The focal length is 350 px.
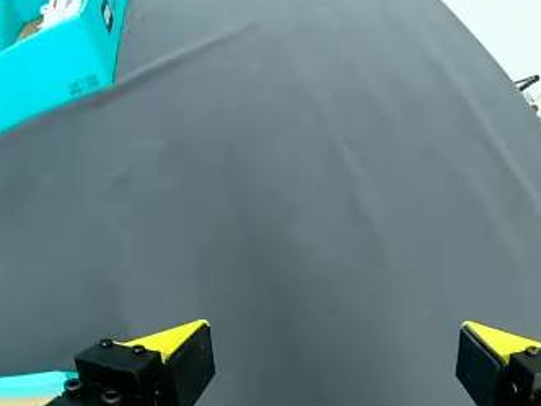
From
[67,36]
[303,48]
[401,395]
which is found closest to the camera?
[401,395]

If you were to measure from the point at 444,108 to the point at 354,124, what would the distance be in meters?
0.15

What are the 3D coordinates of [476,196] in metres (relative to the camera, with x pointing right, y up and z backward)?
(0.256, 0.008, -0.376)

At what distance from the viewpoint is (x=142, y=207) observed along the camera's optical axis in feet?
1.26

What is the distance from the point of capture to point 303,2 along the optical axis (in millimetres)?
557

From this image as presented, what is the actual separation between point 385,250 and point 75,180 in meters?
0.39

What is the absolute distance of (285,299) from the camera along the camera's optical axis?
33.6cm

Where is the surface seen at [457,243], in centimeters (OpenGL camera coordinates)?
(21.1, -4.8, -35.1)

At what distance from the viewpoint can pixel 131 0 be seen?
0.59 m

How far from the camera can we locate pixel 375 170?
396 mm

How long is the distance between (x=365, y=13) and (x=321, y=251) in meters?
0.45

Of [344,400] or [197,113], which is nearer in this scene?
[344,400]

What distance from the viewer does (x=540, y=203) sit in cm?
36.8

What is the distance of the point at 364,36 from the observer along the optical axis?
509mm

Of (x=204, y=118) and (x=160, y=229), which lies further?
(x=204, y=118)

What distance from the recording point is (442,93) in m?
0.45

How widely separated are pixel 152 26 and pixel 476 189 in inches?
23.12

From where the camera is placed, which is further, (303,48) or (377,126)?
(303,48)

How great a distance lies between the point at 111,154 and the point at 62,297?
19.0cm

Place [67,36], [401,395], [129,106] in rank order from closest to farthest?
[401,395], [67,36], [129,106]

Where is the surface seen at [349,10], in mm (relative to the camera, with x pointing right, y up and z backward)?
(130, 352, -546)

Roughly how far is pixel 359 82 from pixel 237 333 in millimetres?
368

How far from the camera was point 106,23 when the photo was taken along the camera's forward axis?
453 millimetres
